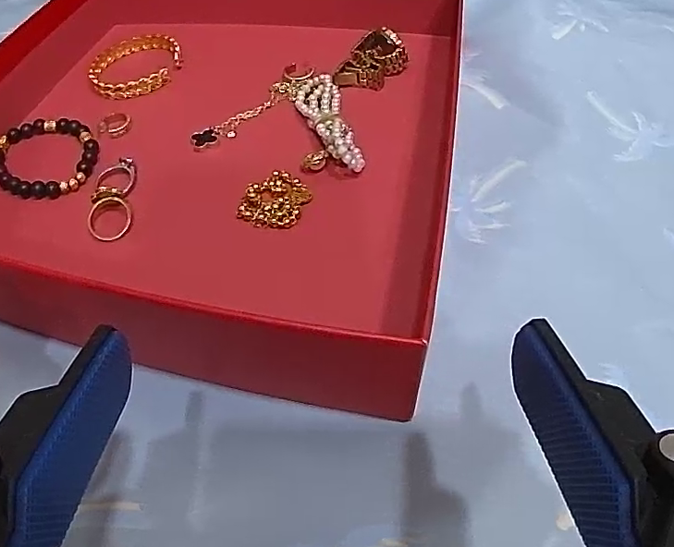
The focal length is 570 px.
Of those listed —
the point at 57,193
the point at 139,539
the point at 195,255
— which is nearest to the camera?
the point at 139,539

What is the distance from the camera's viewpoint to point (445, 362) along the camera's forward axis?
189 millimetres

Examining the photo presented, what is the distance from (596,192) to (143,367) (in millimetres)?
198

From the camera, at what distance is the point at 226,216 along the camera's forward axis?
9.24 inches

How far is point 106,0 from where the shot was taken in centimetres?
33.1

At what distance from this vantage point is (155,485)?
6.35 inches

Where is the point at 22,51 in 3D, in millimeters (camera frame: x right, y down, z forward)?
(-179, -120, 271)

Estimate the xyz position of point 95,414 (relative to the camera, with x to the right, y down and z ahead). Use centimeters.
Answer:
(-4.2, 2.6, 9.3)

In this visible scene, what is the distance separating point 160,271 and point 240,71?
140mm

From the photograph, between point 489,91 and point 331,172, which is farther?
point 489,91

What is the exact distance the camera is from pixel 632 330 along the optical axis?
19.1 cm

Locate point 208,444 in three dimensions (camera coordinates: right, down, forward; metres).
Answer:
(-0.039, 0.055, 0.171)

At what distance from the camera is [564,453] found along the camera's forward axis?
3.49 inches

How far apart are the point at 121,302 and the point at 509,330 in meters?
0.129

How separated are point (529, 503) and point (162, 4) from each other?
34.6 cm

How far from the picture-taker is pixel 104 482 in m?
0.161

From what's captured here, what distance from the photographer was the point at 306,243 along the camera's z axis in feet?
0.735

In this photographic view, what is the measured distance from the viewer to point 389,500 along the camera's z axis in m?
0.159

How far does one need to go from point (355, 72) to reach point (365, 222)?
0.096 metres

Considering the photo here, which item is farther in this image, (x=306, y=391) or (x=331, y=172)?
(x=331, y=172)

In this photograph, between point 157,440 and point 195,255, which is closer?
point 157,440

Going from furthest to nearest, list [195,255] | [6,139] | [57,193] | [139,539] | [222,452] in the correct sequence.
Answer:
[6,139] > [57,193] > [195,255] > [222,452] > [139,539]
